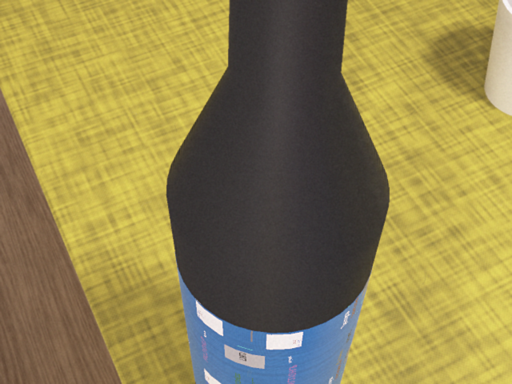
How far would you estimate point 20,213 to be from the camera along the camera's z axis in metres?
1.205

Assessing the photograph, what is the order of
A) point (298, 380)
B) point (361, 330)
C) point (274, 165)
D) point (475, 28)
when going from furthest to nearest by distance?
point (475, 28)
point (361, 330)
point (298, 380)
point (274, 165)

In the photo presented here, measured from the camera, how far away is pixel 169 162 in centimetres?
48.4

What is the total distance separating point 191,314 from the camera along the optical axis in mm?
270

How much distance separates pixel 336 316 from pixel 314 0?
0.411ft

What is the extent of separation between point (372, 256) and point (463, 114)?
309mm

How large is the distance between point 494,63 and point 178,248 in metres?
0.341

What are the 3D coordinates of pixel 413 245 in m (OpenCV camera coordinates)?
(0.100, 0.034, 0.445)

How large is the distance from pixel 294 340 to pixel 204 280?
0.139 ft

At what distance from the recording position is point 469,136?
0.501 m

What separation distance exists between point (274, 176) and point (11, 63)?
0.407 metres

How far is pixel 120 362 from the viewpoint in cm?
39.5

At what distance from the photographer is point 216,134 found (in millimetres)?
202

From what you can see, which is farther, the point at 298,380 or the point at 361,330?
the point at 361,330

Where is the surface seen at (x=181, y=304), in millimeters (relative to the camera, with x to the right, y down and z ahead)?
(-45, 67, 418)

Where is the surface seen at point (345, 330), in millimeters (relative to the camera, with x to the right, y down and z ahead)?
(34, 53, 269)

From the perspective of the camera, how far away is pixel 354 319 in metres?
0.273

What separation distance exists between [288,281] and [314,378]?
0.289 feet

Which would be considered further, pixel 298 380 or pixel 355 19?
pixel 355 19

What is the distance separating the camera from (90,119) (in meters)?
0.507

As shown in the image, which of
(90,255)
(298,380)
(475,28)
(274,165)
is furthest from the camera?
(475,28)

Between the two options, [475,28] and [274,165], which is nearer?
[274,165]

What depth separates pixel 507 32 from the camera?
18.26 inches
